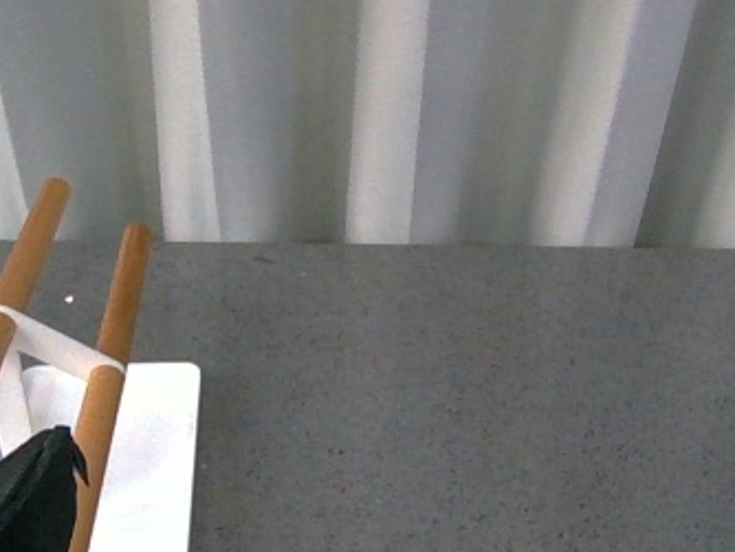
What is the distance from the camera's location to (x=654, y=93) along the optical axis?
650 mm

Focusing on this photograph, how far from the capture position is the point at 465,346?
0.584 meters

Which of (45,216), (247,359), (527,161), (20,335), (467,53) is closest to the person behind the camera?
(20,335)

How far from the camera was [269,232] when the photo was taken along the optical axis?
70.1cm

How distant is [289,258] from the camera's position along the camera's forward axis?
67.3 cm

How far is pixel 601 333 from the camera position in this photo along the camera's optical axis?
1.992 feet

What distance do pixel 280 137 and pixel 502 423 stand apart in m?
0.278

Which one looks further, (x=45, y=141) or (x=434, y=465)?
(x=45, y=141)

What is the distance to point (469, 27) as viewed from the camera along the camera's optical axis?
2.020 feet

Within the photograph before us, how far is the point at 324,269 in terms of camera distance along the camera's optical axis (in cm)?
66.0

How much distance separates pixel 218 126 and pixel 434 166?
16.4 centimetres

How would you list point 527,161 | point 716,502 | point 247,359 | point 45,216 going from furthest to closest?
point 527,161, point 247,359, point 716,502, point 45,216

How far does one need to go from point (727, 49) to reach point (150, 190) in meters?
0.456

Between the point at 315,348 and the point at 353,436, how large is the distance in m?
0.087

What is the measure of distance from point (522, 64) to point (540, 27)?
0.029 meters

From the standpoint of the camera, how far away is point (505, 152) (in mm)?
690

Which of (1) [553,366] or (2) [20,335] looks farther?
(1) [553,366]

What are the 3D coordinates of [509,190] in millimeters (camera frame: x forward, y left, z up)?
(711, -114, 69)

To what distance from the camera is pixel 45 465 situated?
0.296 ft

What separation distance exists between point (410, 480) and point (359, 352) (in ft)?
0.386

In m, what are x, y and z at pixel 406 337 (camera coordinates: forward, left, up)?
(0.588, -0.025, -0.041)

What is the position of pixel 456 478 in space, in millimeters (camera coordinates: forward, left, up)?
(477, -48, -110)

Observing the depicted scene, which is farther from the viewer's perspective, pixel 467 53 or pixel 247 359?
pixel 467 53
